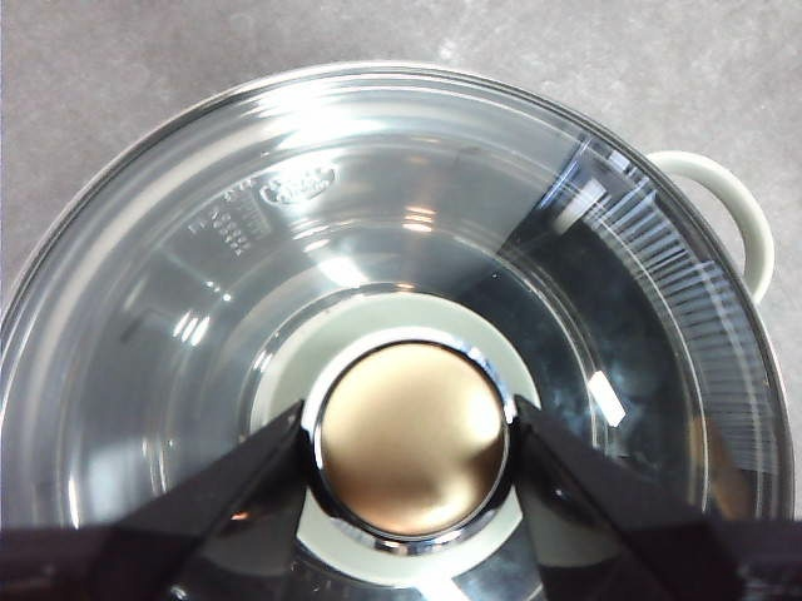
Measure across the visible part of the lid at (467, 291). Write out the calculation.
Actual size ~ 21.3 cm
Endpoints: (15, 297), (742, 288)
Size in pixels = sqrt((742 - 15)**2 + (297 - 288)**2) = 727 px
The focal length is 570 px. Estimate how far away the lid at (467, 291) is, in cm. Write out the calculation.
Distance from the camera = focal length * actual size / size in pixels = 570 * 21.3 / 727 = 16.7 cm
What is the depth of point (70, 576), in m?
0.061
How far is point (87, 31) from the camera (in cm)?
34.3
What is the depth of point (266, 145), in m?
0.171
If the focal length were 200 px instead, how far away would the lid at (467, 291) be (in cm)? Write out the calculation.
Distance from the camera = focal length * actual size / size in pixels = 200 * 21.3 / 727 = 5.9 cm
